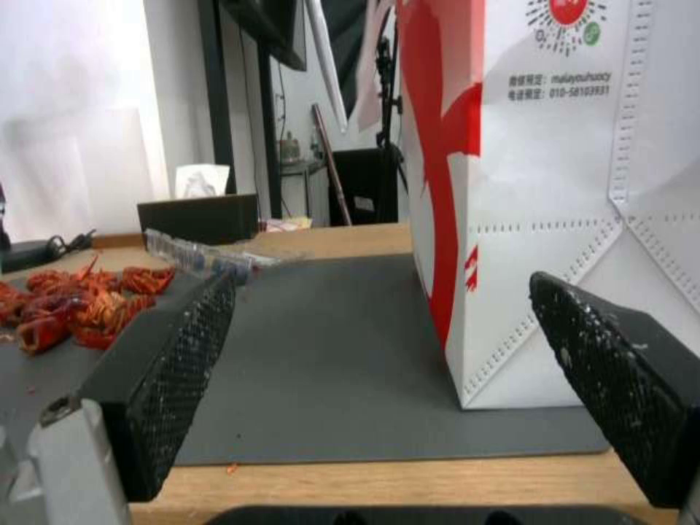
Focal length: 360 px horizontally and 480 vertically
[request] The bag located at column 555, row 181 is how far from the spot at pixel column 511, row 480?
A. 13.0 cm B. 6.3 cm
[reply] A
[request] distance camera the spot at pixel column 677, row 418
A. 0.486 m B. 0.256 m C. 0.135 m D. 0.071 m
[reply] D
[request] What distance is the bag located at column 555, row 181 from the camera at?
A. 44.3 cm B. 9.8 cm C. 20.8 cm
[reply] C
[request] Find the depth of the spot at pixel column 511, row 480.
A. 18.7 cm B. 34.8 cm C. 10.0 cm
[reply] A
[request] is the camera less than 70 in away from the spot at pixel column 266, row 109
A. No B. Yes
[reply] B
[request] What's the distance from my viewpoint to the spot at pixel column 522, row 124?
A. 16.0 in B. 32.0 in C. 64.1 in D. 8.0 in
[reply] D
